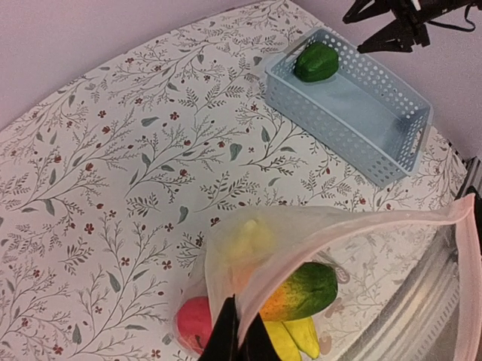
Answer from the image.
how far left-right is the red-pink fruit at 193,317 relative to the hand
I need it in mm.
Probably 51 millimetres to the left.
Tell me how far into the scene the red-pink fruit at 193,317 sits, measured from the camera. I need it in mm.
Depth: 251 millimetres.
